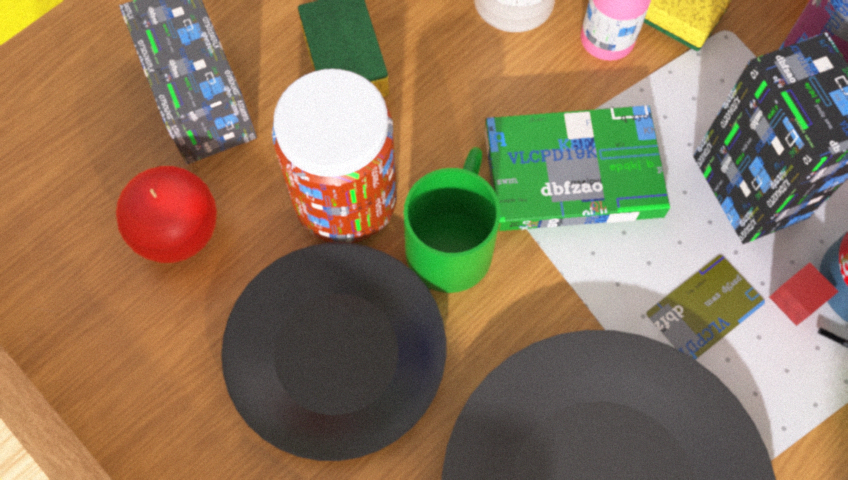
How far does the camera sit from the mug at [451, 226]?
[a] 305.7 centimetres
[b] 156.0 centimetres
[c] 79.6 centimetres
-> c
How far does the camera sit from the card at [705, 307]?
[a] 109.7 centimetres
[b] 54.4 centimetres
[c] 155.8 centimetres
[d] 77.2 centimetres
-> d
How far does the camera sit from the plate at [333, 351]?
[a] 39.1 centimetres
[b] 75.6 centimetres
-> b
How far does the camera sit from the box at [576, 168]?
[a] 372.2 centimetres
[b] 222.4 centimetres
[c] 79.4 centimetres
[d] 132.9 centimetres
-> c
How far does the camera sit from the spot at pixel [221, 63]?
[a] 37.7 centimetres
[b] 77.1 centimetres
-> b
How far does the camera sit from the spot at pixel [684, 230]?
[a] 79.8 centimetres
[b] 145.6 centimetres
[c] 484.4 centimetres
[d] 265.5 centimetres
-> a
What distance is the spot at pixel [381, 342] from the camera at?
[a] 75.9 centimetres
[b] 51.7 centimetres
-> a
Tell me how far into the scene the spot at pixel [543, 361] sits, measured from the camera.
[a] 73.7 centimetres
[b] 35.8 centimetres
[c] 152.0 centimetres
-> a
